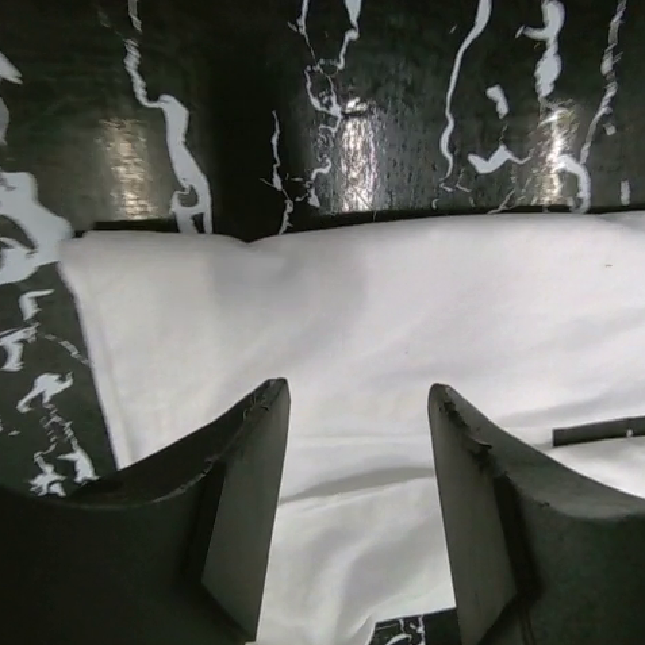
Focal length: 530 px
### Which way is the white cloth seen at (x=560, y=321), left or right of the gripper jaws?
right

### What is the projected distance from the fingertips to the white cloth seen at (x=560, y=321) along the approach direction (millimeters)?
71

